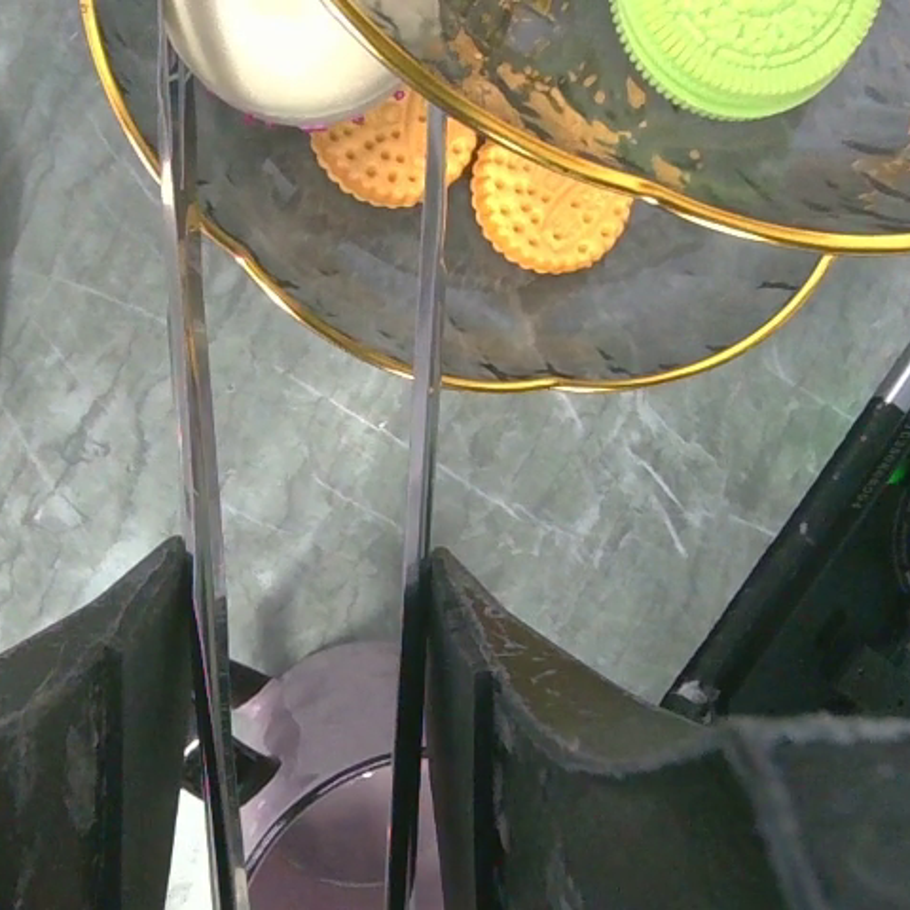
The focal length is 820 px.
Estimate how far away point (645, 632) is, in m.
0.267
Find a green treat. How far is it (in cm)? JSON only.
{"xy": [738, 57], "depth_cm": 12.4}
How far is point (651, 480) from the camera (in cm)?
26.2
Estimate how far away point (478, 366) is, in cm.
24.2
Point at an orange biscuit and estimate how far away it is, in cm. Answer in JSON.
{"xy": [548, 218], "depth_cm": 23.3}
